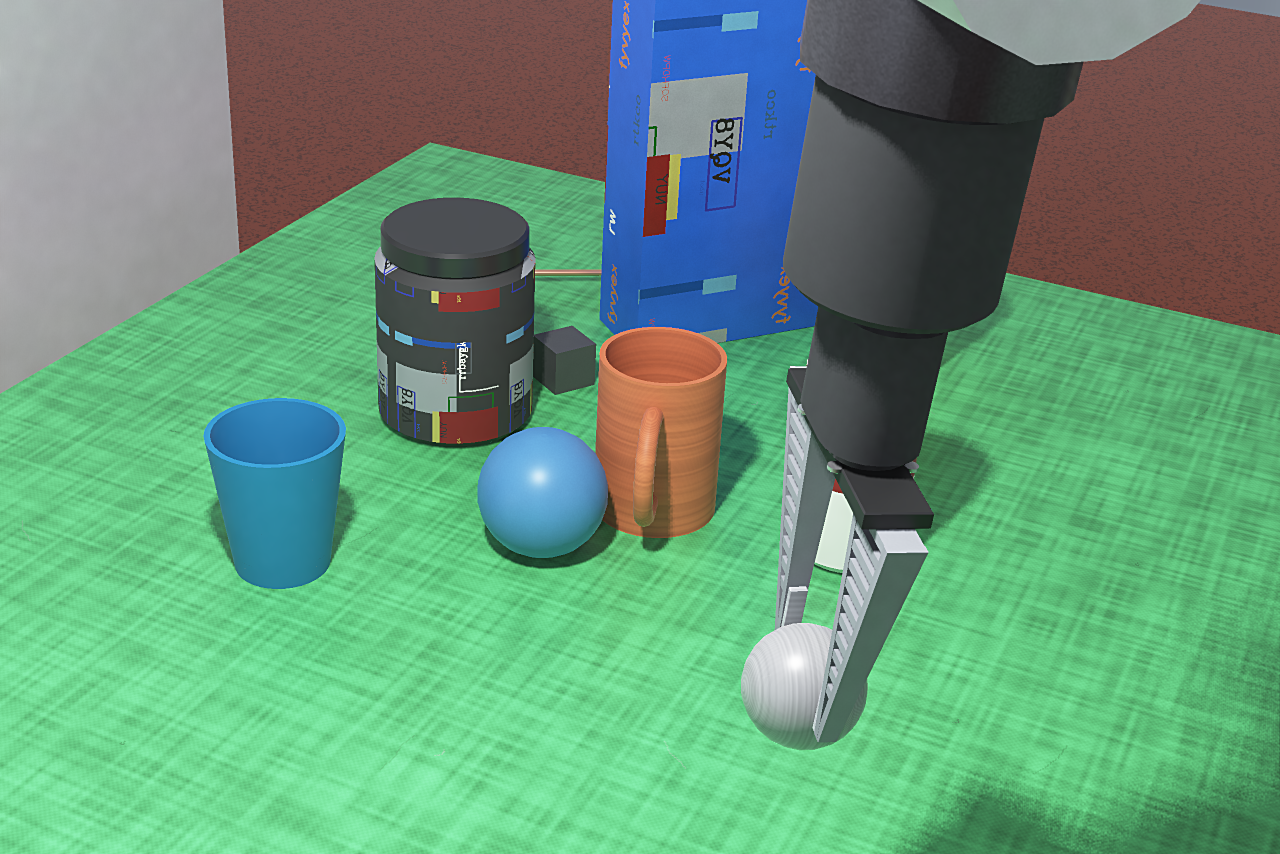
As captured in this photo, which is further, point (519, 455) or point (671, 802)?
point (519, 455)

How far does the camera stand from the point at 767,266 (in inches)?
44.77

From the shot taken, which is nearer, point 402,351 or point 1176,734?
point 1176,734

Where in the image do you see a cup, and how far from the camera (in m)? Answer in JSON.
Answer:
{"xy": [278, 498], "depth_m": 0.859}

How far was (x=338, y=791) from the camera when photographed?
76.7 centimetres

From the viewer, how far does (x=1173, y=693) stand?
855mm

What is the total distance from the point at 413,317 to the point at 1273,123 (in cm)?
378.5

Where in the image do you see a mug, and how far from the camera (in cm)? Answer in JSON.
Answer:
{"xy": [660, 429], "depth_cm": 91.7}

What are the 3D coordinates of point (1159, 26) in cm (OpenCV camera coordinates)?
(13.0, -10.0, 45.1)

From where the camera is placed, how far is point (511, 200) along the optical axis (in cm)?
133.7

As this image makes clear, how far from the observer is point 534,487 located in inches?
34.93

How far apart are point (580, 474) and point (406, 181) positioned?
52.8cm

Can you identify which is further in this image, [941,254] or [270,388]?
[270,388]

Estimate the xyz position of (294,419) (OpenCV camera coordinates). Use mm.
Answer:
(-173, -4, 906)

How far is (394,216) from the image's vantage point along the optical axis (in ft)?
3.28

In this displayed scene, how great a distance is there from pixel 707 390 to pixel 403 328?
181 millimetres

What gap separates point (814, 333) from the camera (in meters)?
0.55

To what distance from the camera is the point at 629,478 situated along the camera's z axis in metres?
0.94

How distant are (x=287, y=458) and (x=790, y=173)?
376 mm
